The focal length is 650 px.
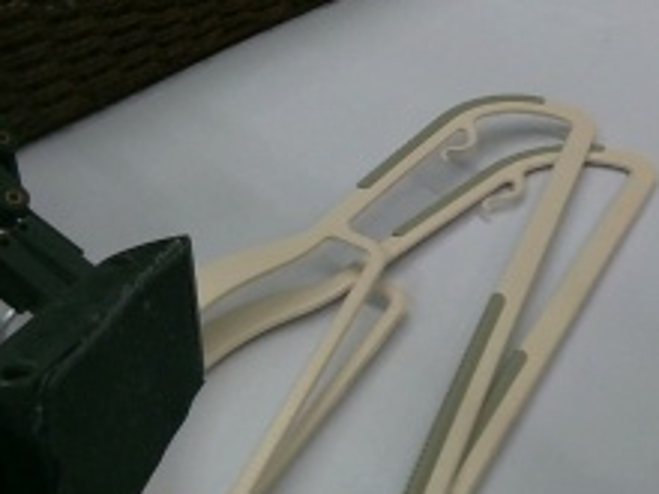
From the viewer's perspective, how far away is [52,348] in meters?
0.070

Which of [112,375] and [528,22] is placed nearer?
[112,375]

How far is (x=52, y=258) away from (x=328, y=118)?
0.180 m

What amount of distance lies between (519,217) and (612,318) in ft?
0.224

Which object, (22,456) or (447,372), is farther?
(447,372)

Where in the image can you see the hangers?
[465,384]

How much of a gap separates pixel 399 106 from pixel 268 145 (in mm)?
78

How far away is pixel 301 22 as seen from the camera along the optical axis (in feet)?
1.513

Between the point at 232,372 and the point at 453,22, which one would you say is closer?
the point at 232,372

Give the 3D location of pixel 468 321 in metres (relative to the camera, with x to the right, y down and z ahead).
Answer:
(0.055, 0.030, 0.254)

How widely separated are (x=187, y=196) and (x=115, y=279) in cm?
26.3

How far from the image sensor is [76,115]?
40.5 centimetres

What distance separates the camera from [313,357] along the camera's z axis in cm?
24.7

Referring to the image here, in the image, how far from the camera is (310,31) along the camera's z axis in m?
0.450

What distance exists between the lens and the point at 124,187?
0.355 meters

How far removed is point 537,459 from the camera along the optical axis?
8.22 inches

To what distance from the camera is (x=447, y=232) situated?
11.45 inches

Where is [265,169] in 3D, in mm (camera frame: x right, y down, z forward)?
(-32, -41, 347)
